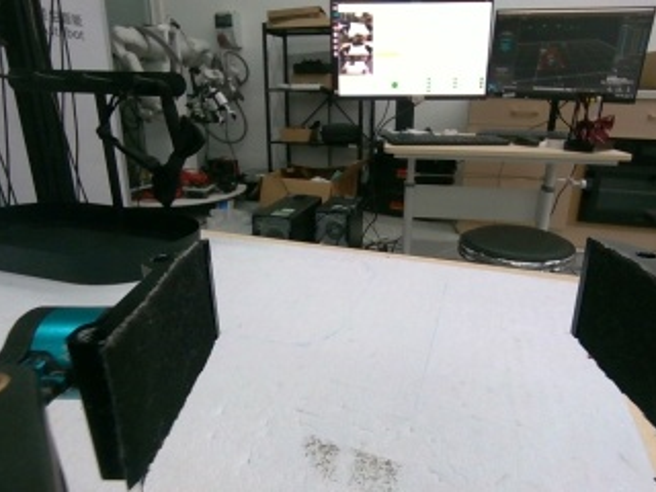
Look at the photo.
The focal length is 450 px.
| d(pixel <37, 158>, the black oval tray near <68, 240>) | 3.6 feet. |
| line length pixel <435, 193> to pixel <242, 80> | 7.0 feet. |
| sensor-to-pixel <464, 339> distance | 1.1 feet. |
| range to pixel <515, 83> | 5.8 feet. |
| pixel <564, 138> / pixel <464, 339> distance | 5.3 feet. |
